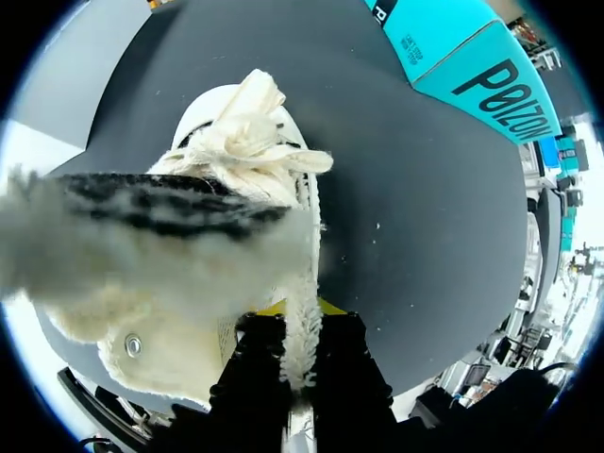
1. Say how far the spot at (411, 206) is from the spot at (369, 238). Give it in metres. Answer in JSON.
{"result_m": 0.055}
2. What's the z-distance of the spot at (147, 154) from the camera? Give it in metres. Answer in JSON.
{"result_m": 0.128}
3. Which is at a greater distance from the camera, the spot at (310, 54) or the spot at (160, 120)? Answer in JSON.
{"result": "spot at (310, 54)"}
4. If I'm looking through this camera, how far away is the spot at (437, 165)? Give it in metres. Answer in JSON.
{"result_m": 0.173}
5. Give the depth of the spot at (398, 132) relative to the camera. Give it in metres. Answer in JSON.
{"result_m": 0.165}
6. The spot at (411, 206) is less than 0.08 m from camera, true? Answer in JSON.
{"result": false}
7. What is the depth value of the spot at (369, 238)? Give it in metres. Answer in JSON.
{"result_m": 0.159}
